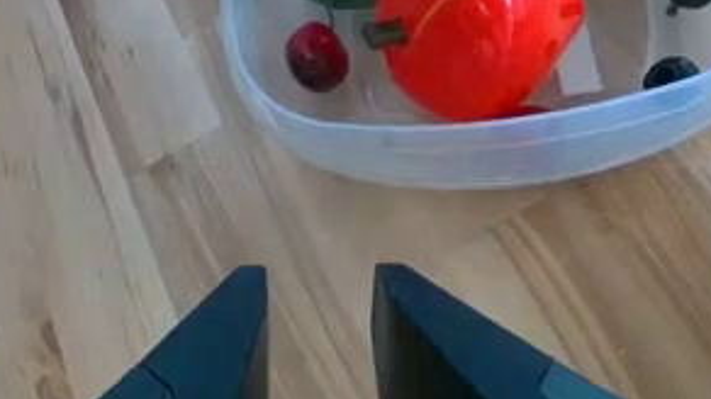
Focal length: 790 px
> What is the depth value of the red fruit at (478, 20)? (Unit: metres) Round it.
0.25 metres
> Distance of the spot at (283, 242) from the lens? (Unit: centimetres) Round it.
28 centimetres
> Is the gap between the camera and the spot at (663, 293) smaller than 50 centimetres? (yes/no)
yes
